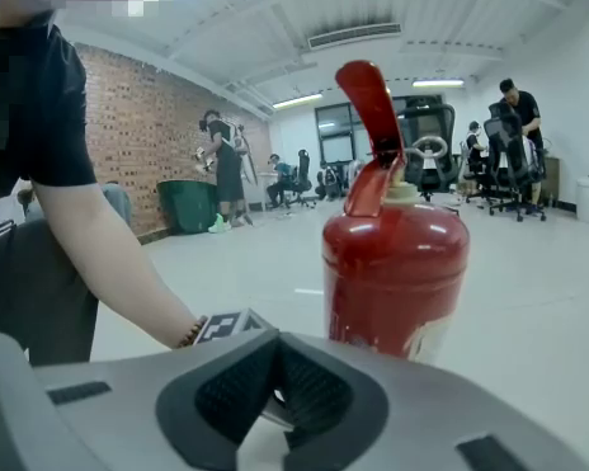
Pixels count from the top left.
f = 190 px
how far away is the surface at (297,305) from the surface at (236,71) About 4.12 m.
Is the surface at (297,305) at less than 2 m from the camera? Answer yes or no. Yes.
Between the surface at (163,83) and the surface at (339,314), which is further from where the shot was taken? The surface at (163,83).
